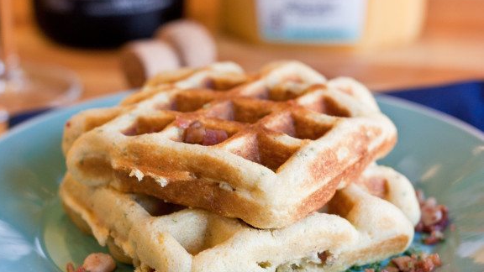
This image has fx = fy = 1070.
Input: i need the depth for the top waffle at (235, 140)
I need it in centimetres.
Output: 41.2
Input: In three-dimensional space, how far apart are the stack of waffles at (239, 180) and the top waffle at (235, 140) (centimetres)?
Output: 2.4
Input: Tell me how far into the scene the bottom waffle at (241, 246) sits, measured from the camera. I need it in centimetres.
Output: 39.0
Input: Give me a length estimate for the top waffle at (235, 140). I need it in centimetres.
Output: 13.1
